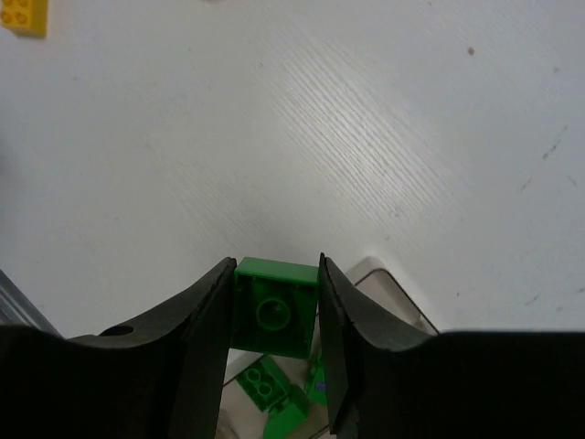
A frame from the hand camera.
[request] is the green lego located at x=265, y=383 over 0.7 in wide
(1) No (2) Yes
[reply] (2)
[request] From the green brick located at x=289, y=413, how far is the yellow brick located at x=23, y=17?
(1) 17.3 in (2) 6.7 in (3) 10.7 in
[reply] (1)
